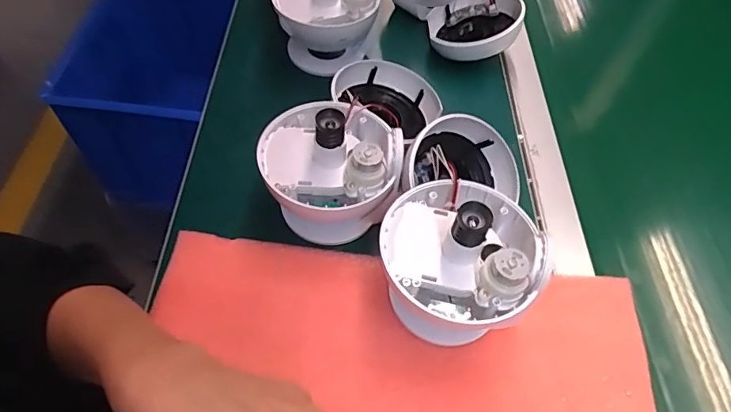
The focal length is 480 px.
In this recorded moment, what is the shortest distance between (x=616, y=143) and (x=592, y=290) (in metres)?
1.13

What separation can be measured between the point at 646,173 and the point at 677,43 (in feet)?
1.18

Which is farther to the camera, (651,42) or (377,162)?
(651,42)

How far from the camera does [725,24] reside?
107.7 centimetres

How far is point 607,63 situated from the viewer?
1.26 meters

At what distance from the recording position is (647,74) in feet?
4.05

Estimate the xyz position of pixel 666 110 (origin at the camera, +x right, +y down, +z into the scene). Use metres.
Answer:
(0.791, -0.251, 1.257)

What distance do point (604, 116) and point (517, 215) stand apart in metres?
1.18

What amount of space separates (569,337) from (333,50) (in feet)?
1.27

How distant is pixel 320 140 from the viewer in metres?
0.38

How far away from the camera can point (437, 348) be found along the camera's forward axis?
1.236ft

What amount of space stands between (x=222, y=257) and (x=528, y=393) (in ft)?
0.89

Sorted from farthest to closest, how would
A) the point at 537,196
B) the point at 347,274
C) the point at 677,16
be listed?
the point at 677,16 → the point at 537,196 → the point at 347,274

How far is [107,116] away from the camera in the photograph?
750 mm

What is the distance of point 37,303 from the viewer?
29.42 inches

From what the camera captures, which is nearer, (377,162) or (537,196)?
(377,162)

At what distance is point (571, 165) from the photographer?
1421 millimetres

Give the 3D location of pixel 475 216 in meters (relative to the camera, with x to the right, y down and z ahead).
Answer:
(0.074, 0.007, 0.322)

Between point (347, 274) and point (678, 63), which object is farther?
point (678, 63)

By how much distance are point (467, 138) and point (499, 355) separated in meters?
0.20

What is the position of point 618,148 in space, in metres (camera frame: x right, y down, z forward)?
(0.735, -0.167, 1.391)

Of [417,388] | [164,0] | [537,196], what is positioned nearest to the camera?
[417,388]

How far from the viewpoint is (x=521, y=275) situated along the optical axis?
0.31 meters
